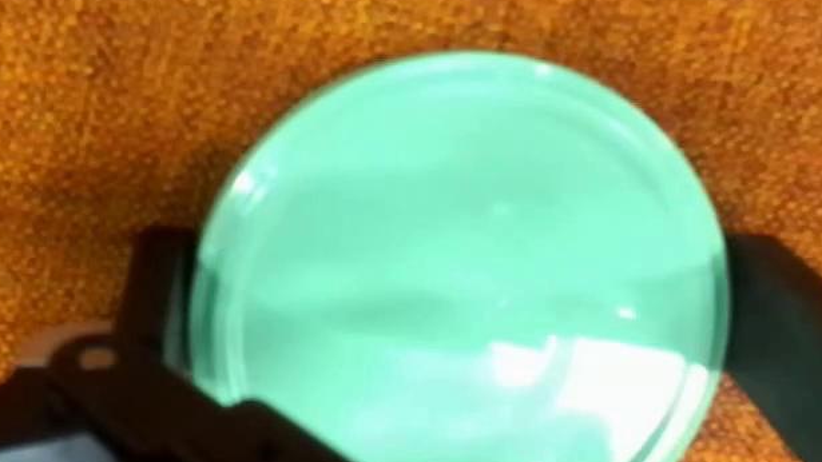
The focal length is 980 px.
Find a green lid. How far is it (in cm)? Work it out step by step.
Location: (459, 302)
Edge pixels: (197, 278), (724, 256)
Size in pixels = sqrt((724 - 197)^2 + (278 - 256)^2) = 527 px
Real size: about 8.1 cm
Distance from the camera = focal length * real size / size in pixels = 980 * 8.1 / 527 = 15.1 cm
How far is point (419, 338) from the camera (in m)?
0.150
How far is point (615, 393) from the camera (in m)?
0.153
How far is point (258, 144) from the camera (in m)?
0.145
